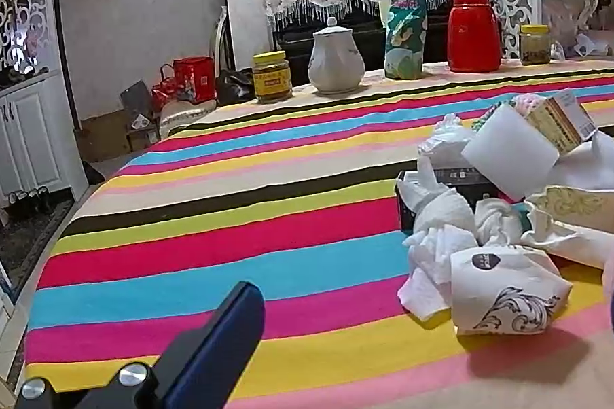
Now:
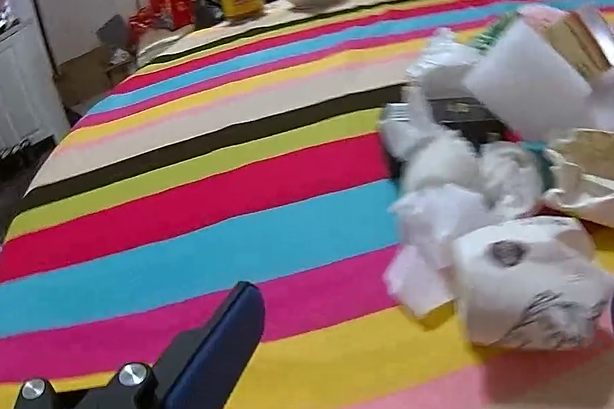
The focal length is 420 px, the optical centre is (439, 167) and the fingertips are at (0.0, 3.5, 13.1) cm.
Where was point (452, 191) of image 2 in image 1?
[451, 230]
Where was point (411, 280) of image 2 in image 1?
[417, 295]
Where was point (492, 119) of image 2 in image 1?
[485, 182]
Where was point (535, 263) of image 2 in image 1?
[504, 268]
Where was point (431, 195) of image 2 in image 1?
[435, 232]
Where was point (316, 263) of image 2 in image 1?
[342, 285]
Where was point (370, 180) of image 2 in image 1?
[389, 230]
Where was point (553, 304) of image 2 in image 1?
[517, 295]
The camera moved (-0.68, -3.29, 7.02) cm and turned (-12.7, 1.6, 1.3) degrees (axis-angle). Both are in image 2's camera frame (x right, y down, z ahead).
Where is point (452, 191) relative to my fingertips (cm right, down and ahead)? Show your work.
Same point in image 1: (451, 230)
Lens distortion: small
Corrected for the turn = (451, 230) rotated by (12.7, -1.6, -1.3) degrees = (440, 136)
Parallax in y = 136 - 191 = -55 px
Pixels from centre = 136 - 167 = -31 px
Depth = (focal length · move down - pixels from centre · move ahead) / parallax = (420 · (-3.29) - (-31) · 7.02) / (-55) = (-1381.8 - (-217.62)) / (-55) = -1164.18 / (-55) = 21.2 cm
Right of the camera = (x - centre x) · depth / focal length = (452 - 439) · 21.2 / 420 = 0.7 cm
Down from the camera = (y - centre y) · depth / focal length = (191 - 167) · 21.2 / 420 = 1.2 cm
Offset = (right, down, depth) - fingertips = (0.7, 1.2, 21.2) - (0.0, 3.5, 13.1) = (0.7, -2.3, 8.1) cm
Between the fingers? no
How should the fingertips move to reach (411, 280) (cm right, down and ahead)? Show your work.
Same point in image 1: (417, 295)
Lens distortion: small
Corrected for the turn = (417, 295) rotated by (12.7, -1.6, -1.3) degrees = (408, 199)
Parallax in y = 199 - 280 = -81 px
Pixels from centre = 199 - 167 = 32 px
Depth = (focal length · move down - pixels from centre · move ahead) / parallax = (420 · (-3.29) - 32 · 7.02) / (-81) = (-1381.8 - 224.64) / (-81) = -1606.44 / (-81) = 19.8 cm
Right of the camera ≈ -1.4 cm
Down from the camera ≈ 5.5 cm
Offset = (right, down, depth) - fingertips = (-1.4, 5.5, 19.8) - (0.0, 3.5, 13.1) = (-1.4, 2.0, 6.7) cm
Between the fingers? no
